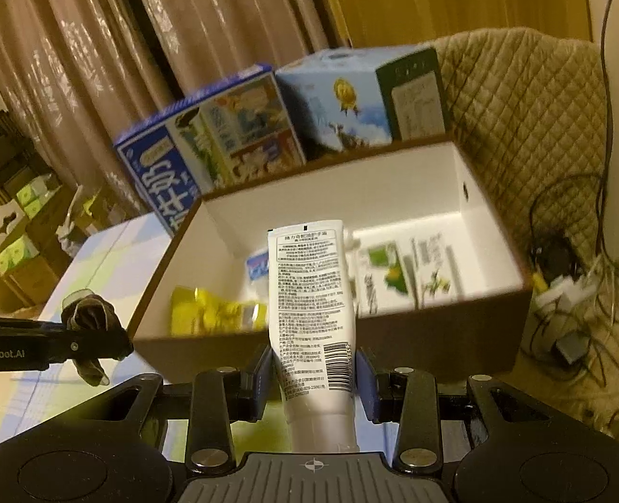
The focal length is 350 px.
(1) Need the camera-distance difference: the surface at (110, 162) minus the surface at (61, 57). Use a full sentence.
Solution: The camera's distance to the surface at (110, 162) is greater than its distance to the surface at (61, 57) by 0.398 metres.
(2) Which would the camera see as farther away: the surface at (91, 270) or the surface at (431, 305)? Use a full sentence.
Solution: Comparing the surface at (91, 270) with the surface at (431, 305), the object at greater depth is the surface at (91, 270).
(3) So how far away from us is the surface at (202, 148) in this picture? Use a full sentence.
Solution: The surface at (202, 148) appears at a camera distance of 0.539 metres.
